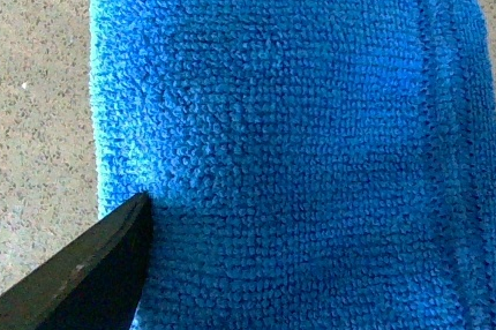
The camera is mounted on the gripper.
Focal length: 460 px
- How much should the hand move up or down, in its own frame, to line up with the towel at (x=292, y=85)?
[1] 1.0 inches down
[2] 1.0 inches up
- 2
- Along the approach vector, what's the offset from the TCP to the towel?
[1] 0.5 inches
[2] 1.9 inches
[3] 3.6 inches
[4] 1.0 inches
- 1
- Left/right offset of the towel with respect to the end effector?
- 0.4 inches left.
